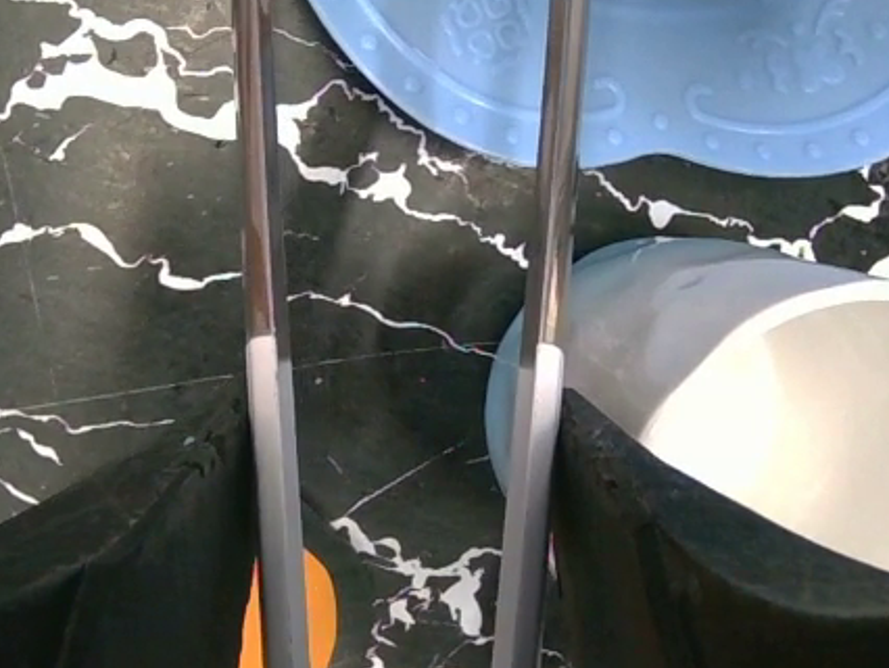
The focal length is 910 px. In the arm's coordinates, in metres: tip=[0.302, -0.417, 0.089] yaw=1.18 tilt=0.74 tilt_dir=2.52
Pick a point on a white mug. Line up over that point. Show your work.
White mug: pixel (823, 433)
Where the gripper would land: (347, 323)
Offset right in the picture: about 0.105 m
Offset up in the picture: about -0.023 m
Picture right, in the arm's axes = (cos(yaw), sin(yaw)) = (cos(1.18), sin(1.18)) = (0.381, 0.925)
Picture up, in the arm's axes = (-sin(yaw), cos(yaw)) = (-0.925, 0.381)
Move = offset right * picture right + offset up * picture up = 0.105 * (0.381, 0.925) + (-0.023) * (-0.925, 0.381) = (0.061, 0.088) m
Goal = tip + move = (0.302, -0.417) + (0.061, 0.088) = (0.363, -0.329) m
Length of the move = sqrt(0.061^2 + 0.088^2) = 0.107 m
Lined up to begin with (within 0.02 m)? 0.107 >= 0.02, so no
